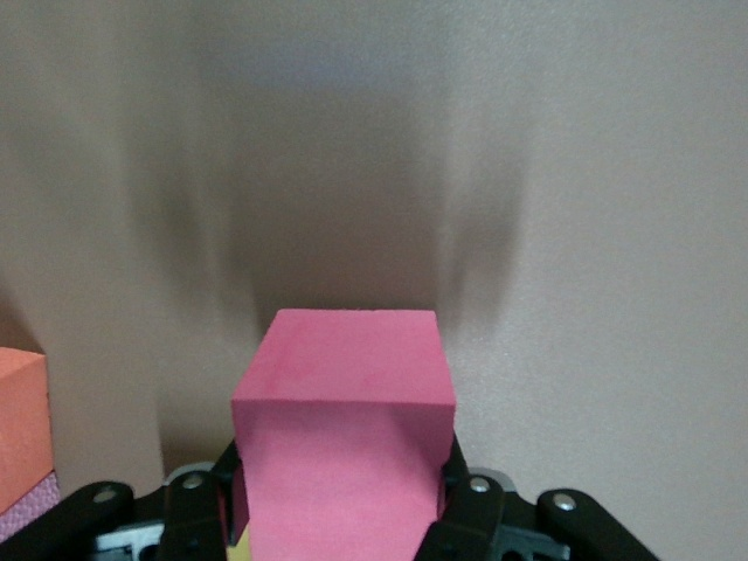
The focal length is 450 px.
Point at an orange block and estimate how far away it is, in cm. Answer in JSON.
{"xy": [25, 400], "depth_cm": 19.0}
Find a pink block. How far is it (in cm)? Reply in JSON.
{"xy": [344, 400], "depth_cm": 11.4}
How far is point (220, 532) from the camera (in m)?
0.088
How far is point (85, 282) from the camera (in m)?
0.185
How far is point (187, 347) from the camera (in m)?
0.190
